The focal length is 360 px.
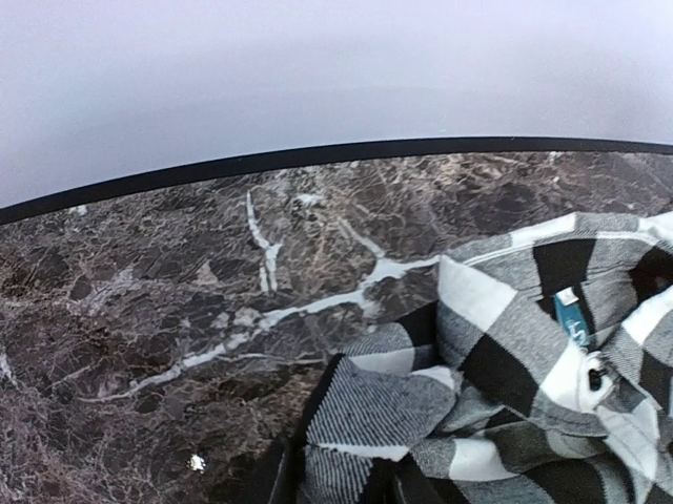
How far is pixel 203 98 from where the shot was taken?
0.212m

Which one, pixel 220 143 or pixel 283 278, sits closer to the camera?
pixel 283 278

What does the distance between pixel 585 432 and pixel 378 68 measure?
0.242 metres

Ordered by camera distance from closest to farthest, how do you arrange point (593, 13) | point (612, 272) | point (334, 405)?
point (334, 405), point (612, 272), point (593, 13)

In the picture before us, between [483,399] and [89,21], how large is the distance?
276 mm

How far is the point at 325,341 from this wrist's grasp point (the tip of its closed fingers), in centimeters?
9.3

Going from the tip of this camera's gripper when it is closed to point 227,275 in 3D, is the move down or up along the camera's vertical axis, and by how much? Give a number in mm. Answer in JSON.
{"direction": "up", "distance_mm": 41}

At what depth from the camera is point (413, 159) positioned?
0.251 meters

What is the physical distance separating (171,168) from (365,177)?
14.4 cm

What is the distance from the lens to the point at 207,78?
20.0 centimetres

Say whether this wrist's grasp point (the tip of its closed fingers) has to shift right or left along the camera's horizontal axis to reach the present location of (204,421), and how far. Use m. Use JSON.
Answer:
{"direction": "left", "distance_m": 0.064}

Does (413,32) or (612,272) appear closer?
(612,272)

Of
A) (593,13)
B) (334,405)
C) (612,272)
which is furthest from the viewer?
(593,13)

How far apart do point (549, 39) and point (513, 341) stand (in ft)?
0.764

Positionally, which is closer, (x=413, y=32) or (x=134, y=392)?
(x=134, y=392)

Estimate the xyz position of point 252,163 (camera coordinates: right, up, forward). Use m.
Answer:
(-0.053, 0.064, 0.246)

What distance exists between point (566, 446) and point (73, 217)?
0.323 metres

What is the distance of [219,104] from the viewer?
21.9cm

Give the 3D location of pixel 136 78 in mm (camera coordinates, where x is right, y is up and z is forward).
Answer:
(-119, 109, 185)

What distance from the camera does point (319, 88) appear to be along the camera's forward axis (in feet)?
0.741

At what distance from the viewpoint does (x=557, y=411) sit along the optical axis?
126 mm

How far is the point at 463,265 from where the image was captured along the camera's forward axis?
150 mm

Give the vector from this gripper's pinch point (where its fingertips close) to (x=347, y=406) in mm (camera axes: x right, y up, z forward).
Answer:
(3, 13, -2)

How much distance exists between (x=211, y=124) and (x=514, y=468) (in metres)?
0.270

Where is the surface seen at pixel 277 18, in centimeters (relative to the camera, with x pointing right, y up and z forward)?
(-2.9, 13.5, 17.5)

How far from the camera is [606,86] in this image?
0.250 metres

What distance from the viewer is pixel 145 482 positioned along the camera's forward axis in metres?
0.141
